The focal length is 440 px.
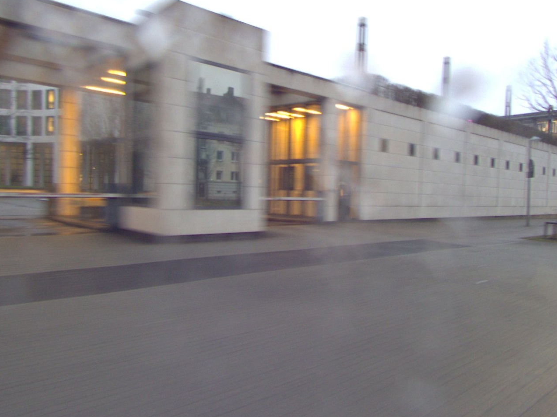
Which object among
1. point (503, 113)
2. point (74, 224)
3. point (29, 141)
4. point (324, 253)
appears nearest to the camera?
point (324, 253)

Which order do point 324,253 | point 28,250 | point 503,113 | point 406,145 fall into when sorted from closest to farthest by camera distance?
point 28,250 < point 324,253 < point 406,145 < point 503,113

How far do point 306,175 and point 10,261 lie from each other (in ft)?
42.3

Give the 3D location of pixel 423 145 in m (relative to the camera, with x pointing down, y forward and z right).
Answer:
(-3.09, 22.36, 7.32)

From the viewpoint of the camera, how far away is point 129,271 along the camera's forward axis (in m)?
6.82

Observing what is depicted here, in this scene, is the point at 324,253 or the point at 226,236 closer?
the point at 324,253

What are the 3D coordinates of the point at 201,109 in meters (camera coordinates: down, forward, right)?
(-2.35, 10.66, -1.91)

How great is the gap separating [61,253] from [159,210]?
2.79 metres

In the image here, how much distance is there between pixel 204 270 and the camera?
23.4 ft

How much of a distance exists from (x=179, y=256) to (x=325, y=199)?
32.9ft

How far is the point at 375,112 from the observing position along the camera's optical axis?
19.5 m

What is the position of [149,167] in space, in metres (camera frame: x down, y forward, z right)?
(-0.95, 10.32, -3.09)

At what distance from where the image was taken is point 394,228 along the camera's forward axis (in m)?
16.2

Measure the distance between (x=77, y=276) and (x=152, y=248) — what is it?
9.01 ft

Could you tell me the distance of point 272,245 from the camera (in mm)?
10459

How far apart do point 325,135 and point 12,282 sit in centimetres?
1357

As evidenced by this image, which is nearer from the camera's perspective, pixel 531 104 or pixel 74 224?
pixel 74 224

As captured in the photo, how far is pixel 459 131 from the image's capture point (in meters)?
24.8

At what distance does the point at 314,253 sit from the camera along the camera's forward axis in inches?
376

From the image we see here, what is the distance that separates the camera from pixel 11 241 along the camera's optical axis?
9014mm

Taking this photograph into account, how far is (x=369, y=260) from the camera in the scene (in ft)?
29.3

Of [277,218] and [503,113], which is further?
[503,113]

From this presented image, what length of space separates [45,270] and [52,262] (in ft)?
1.89
